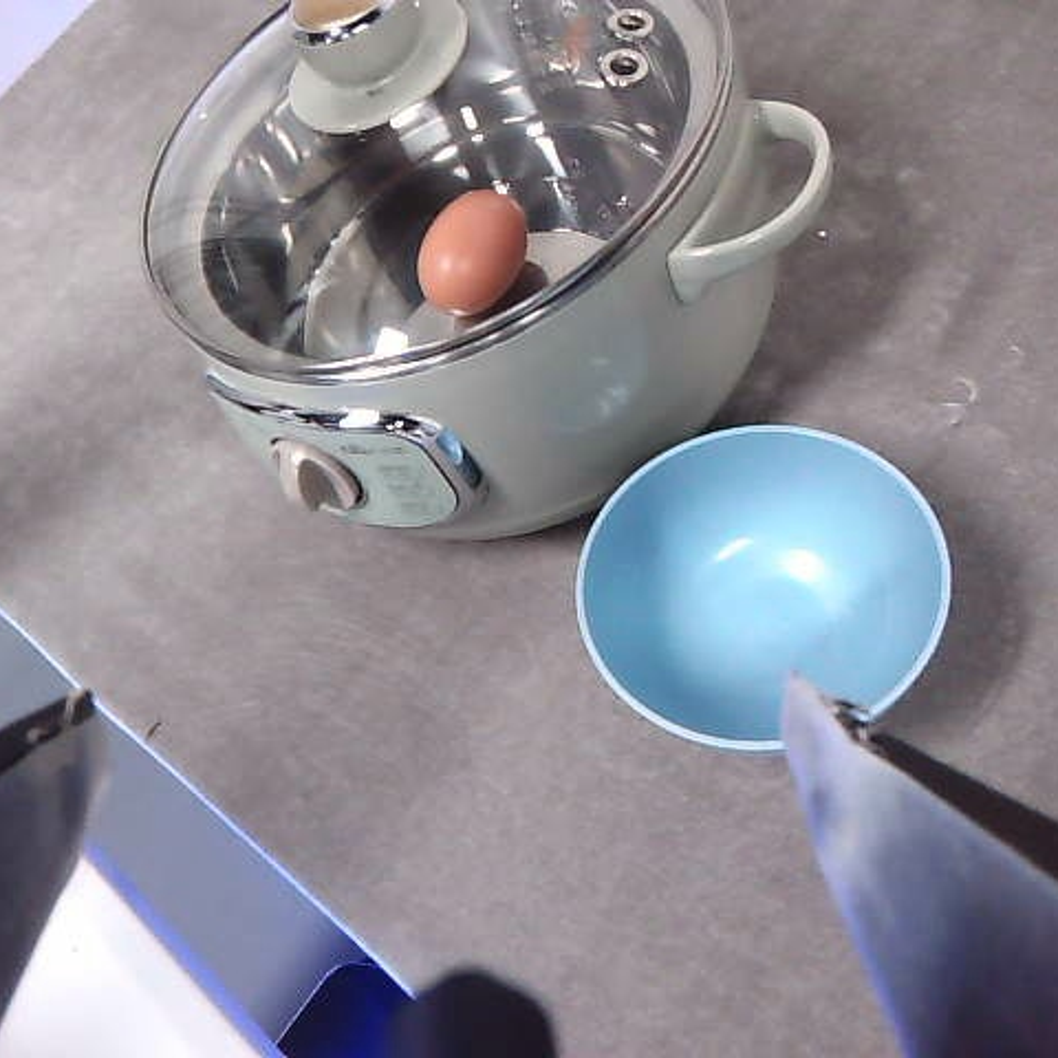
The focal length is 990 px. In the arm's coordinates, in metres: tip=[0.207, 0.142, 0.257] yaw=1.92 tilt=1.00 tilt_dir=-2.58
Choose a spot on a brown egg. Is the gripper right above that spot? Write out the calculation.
Brown egg: pixel (474, 245)
Going straight down, the gripper lands at: (679, 1005)
Gap right in the image ~ -0.040 m
Gap up in the image ~ 0.276 m
Image right, in the arm's axes = (cos(yaw), sin(yaw)) = (cos(1.92), sin(1.92)) = (-0.342, 0.940)
Image up, in the arm's axes = (-sin(yaw), cos(yaw)) = (-0.940, -0.342)
Move = gap right * image right + gap up * image up = -0.040 * (-0.342, 0.940) + 0.276 * (-0.940, -0.342) = (-0.246, -0.132) m
New position = tip + move = (0.207, 0.142) + (-0.246, -0.132) = (-0.039, 0.010) m
Distance to move = sqrt((-0.246)**2 + (-0.132)**2) = 0.279 m
Lined up (within 0.02 m)? 0.279 >= 0.02, so no
